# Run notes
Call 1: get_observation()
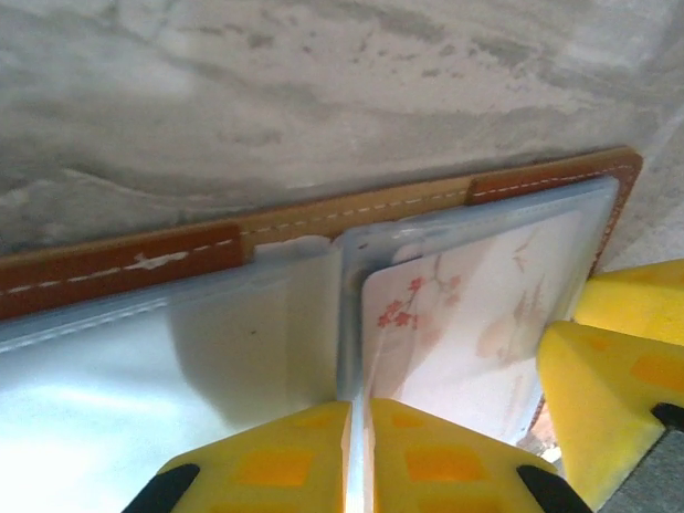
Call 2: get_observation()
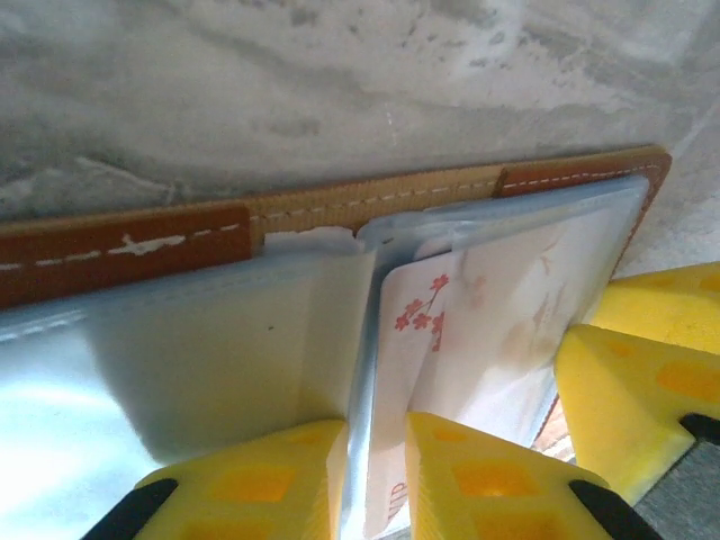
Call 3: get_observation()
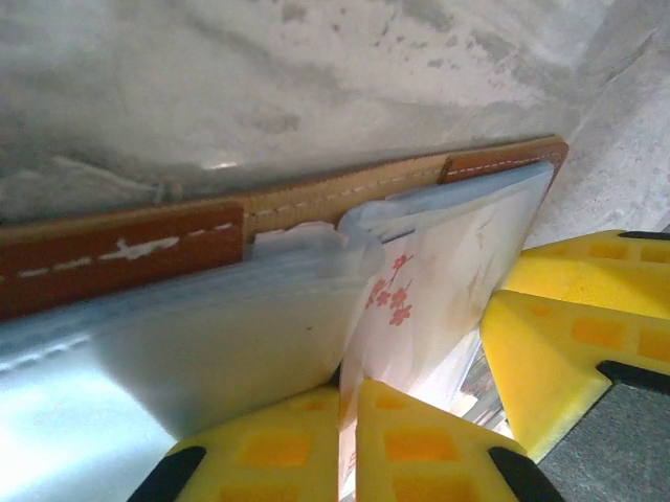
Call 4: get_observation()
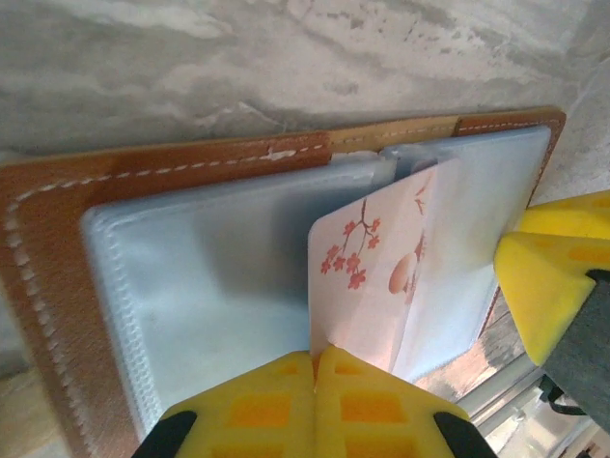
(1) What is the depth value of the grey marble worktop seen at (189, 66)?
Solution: Approximately 2.4 inches
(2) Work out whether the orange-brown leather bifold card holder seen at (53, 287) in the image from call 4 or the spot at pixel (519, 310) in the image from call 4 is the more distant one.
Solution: The spot at pixel (519, 310) in the image from call 4
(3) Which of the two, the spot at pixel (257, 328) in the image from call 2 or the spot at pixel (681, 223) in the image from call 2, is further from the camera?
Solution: The spot at pixel (681, 223) in the image from call 2
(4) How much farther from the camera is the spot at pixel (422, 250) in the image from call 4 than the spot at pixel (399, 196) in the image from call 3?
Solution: 1.3 inches
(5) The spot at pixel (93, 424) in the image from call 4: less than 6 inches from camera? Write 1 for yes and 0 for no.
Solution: 1
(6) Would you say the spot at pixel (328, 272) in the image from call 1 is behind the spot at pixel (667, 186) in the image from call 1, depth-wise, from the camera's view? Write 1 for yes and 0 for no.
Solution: 0
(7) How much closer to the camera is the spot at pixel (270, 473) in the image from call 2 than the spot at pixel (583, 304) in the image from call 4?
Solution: 1.2 inches
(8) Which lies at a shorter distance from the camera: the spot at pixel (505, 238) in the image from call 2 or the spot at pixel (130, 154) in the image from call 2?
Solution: The spot at pixel (130, 154) in the image from call 2
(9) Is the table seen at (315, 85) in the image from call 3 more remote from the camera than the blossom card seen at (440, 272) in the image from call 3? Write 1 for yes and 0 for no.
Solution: 0
